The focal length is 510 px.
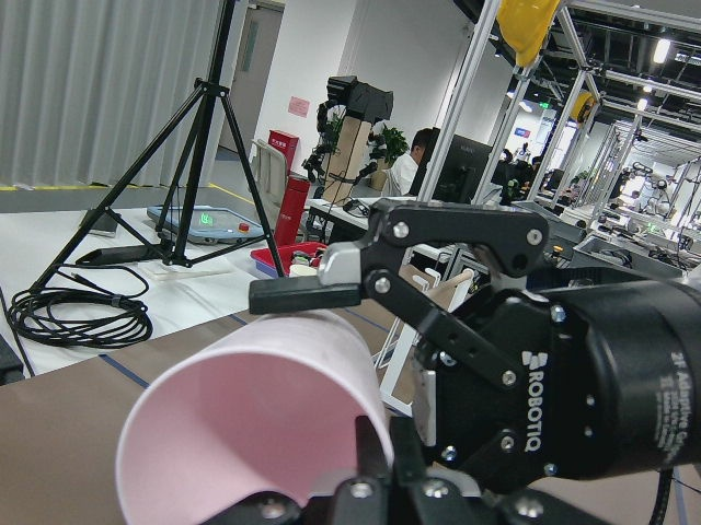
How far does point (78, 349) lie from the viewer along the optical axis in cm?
76.9

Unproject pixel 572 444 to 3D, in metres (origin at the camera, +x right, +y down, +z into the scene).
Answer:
(0.081, 0.067, 0.188)

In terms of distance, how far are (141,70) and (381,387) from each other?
390.1cm

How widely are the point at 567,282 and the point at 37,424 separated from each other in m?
0.523

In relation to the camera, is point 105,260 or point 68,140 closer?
point 105,260

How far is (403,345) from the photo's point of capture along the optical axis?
2.367ft

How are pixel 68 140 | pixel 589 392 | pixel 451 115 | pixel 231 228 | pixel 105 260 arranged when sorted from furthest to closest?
1. pixel 68 140
2. pixel 231 228
3. pixel 451 115
4. pixel 105 260
5. pixel 589 392

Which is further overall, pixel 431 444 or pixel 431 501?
pixel 431 444

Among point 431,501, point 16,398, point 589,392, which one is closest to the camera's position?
point 431,501

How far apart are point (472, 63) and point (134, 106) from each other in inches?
134.60

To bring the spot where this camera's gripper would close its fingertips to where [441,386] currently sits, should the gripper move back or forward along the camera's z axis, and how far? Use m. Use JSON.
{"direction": "forward", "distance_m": 0.023}

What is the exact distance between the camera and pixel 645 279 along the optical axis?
0.718 ft

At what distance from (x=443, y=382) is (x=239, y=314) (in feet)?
2.363

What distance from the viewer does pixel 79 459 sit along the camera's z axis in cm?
48.6

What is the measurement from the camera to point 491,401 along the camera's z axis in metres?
0.187

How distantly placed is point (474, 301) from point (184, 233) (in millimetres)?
980

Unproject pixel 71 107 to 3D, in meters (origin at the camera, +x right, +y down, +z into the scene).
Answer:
(-1.949, -1.089, 3.510)

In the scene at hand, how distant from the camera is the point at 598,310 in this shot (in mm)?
185

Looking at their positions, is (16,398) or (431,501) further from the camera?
(16,398)

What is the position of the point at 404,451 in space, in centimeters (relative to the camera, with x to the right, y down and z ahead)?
(1.4, 4.9, 13.4)

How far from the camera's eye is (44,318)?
75.3 cm

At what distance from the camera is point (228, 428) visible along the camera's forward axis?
19.5 cm

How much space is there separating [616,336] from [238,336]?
12.9cm

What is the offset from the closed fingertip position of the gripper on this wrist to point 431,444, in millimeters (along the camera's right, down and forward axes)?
(16, 8, 25)

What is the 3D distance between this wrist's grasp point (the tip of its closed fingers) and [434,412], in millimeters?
29

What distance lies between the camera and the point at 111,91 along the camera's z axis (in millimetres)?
3719

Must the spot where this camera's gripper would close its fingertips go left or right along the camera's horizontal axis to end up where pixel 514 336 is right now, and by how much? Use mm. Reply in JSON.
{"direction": "right", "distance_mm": 46}
